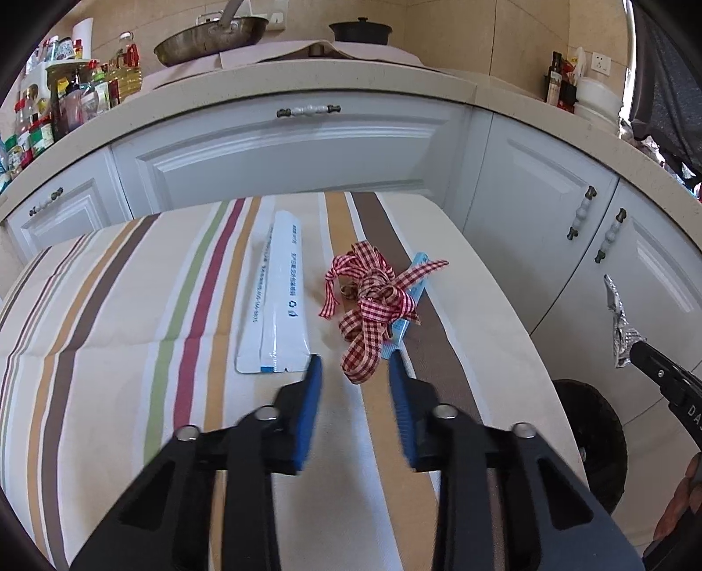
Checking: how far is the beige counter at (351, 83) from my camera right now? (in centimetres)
38.3cm
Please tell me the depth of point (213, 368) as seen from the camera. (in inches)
5.5in
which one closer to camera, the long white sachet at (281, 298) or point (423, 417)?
point (423, 417)
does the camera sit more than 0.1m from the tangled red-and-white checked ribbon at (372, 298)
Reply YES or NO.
YES
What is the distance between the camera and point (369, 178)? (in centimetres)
57.1cm
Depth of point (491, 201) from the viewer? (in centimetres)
58.1cm
